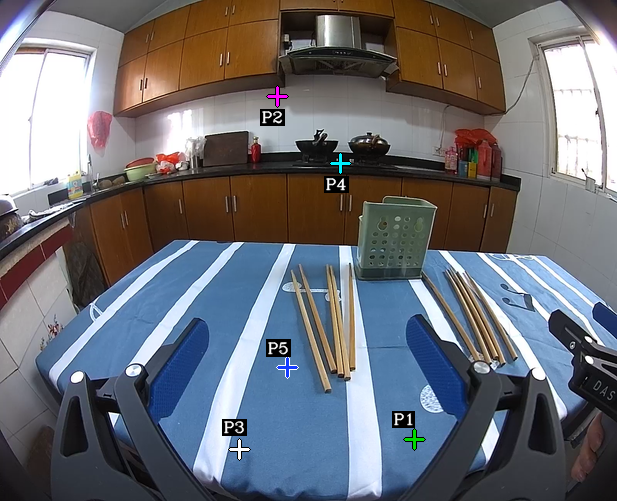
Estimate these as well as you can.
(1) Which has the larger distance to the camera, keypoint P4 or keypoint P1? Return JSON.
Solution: {"value": "keypoint P4"}
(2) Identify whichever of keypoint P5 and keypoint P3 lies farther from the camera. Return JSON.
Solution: {"value": "keypoint P5"}
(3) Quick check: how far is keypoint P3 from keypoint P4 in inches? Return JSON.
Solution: {"value_in": 64.0}
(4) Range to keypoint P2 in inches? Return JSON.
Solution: {"value_in": 68.0}
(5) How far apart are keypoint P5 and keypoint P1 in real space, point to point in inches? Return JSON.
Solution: {"value_in": 6.1}
